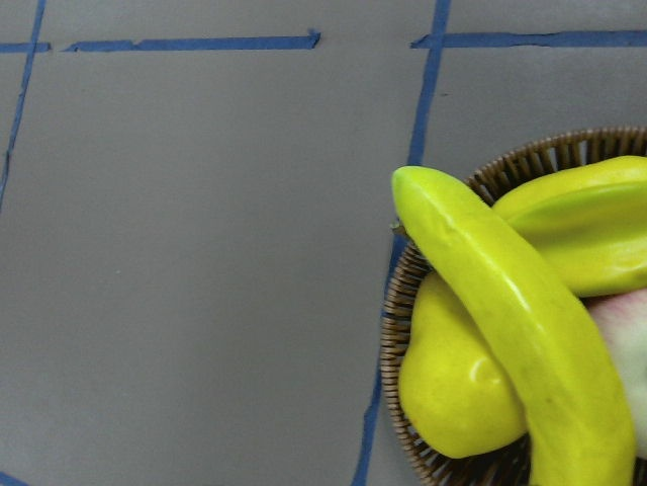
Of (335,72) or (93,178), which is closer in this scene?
(335,72)

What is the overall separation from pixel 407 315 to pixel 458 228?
0.08 meters

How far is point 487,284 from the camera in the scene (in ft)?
0.66

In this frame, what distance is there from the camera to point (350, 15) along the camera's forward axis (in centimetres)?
34.3

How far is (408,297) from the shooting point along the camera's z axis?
274 millimetres

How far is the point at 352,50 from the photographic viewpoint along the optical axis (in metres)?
0.34

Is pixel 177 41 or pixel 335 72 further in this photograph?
pixel 177 41

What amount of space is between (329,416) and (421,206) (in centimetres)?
16.9

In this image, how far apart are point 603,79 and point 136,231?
355 millimetres

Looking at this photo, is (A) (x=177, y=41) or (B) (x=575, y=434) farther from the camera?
(A) (x=177, y=41)

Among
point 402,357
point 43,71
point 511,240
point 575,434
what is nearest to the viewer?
point 575,434

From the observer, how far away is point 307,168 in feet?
1.12

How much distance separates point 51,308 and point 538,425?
401mm

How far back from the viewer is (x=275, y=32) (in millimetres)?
364

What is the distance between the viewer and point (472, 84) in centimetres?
30.7

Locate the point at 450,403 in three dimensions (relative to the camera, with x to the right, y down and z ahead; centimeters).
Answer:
(5.8, 7.4, 21.4)

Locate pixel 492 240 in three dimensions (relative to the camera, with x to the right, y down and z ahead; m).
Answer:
(0.075, 0.000, 0.208)

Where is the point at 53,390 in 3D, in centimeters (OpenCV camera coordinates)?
(-23.7, 13.0, 40.6)

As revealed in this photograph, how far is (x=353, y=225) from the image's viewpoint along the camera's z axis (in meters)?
0.33

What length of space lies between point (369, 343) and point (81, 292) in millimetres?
260

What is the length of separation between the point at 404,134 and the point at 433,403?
18.0cm

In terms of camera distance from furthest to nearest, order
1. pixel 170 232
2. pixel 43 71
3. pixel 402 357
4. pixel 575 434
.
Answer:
pixel 43 71 → pixel 170 232 → pixel 402 357 → pixel 575 434

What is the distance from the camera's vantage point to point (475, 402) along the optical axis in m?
0.21
